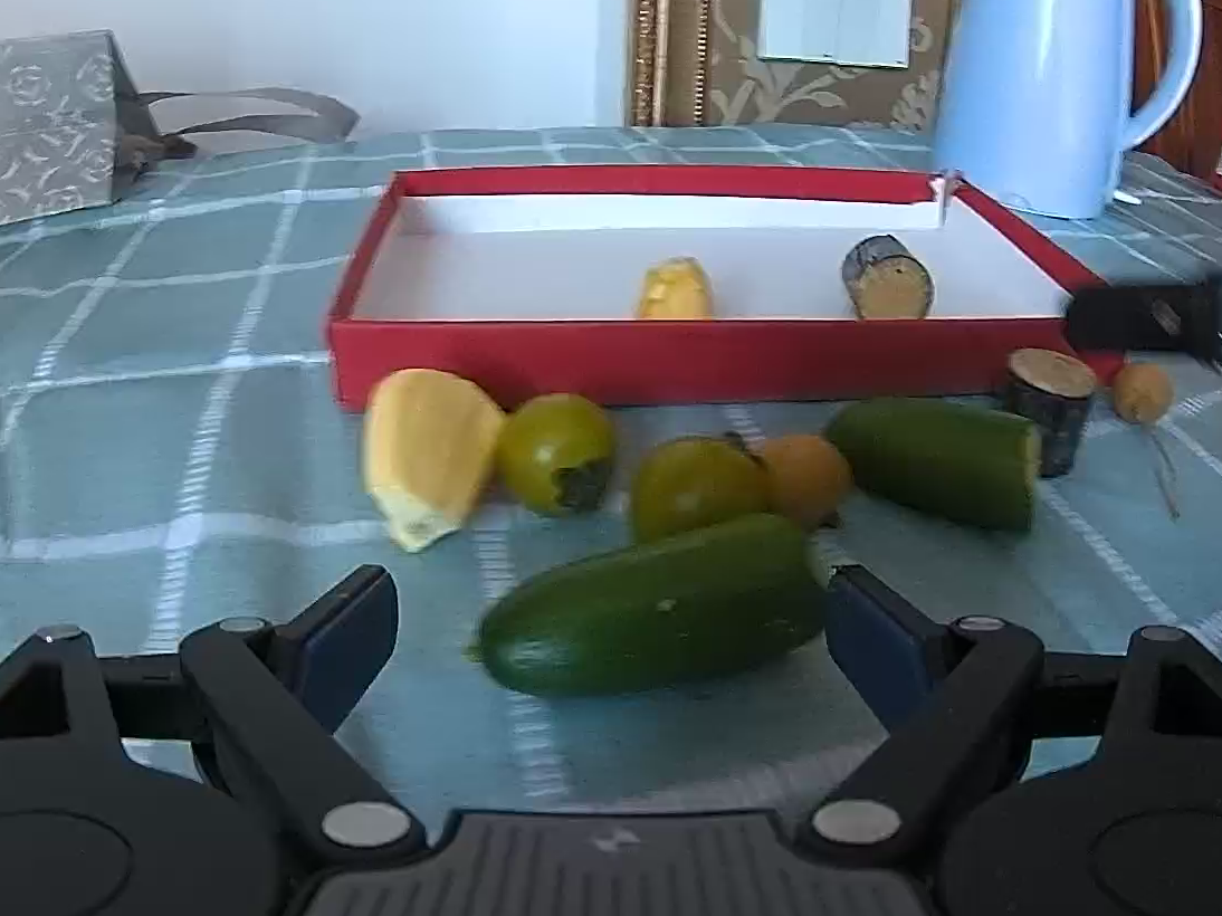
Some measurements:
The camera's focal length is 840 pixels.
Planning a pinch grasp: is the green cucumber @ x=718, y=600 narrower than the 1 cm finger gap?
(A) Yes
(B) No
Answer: (B) No
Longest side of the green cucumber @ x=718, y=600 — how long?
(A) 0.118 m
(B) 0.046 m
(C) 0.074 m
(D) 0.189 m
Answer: (C) 0.074 m
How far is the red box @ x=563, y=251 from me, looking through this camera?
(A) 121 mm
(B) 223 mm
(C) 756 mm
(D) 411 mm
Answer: (D) 411 mm
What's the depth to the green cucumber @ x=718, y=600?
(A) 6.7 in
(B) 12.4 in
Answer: (A) 6.7 in
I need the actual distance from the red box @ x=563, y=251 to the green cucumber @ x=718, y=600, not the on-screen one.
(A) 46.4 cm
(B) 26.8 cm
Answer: (B) 26.8 cm
